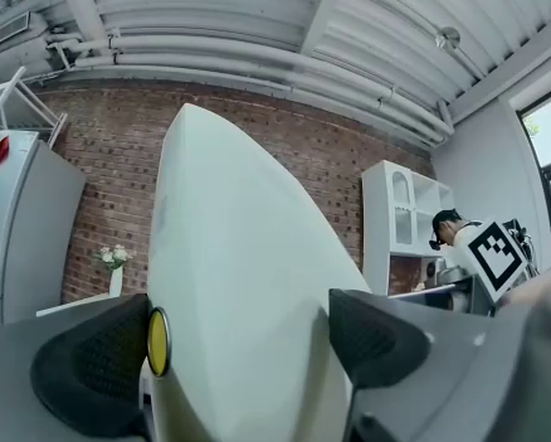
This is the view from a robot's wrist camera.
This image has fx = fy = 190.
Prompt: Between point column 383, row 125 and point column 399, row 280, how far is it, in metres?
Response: 1.551 m.

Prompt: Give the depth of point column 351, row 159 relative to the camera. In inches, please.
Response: 63.2 in.

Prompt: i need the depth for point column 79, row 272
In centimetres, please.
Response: 87.5 cm.

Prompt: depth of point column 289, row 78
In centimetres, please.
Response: 127.5 cm.

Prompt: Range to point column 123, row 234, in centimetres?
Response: 101.6 cm.

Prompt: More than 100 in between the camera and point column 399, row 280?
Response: No.

